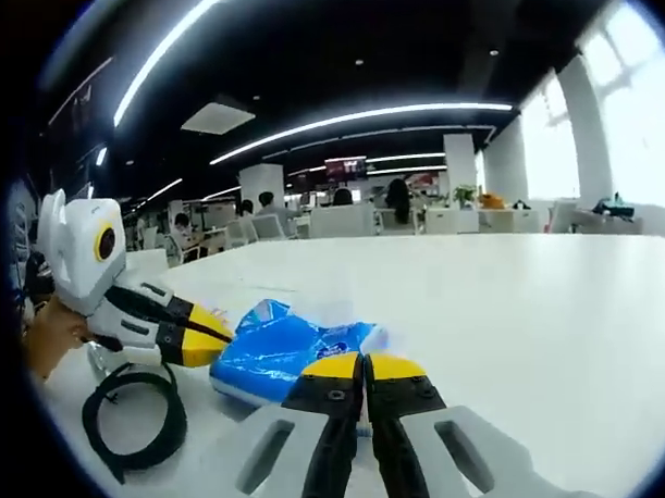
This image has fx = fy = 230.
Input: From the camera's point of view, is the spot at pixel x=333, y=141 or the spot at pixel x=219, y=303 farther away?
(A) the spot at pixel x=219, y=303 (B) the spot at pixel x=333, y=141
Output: B
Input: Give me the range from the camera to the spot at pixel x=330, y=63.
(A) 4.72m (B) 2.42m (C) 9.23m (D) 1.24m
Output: B
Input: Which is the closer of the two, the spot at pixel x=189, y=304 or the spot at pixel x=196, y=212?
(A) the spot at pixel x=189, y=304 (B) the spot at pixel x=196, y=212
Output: A
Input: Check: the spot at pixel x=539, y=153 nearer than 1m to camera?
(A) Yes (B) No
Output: B
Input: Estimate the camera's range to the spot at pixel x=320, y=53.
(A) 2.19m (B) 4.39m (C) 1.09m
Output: A
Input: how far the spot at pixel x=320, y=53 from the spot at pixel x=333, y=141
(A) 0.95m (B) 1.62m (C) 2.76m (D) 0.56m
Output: C
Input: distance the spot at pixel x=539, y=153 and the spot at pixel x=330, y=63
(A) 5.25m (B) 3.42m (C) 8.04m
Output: B
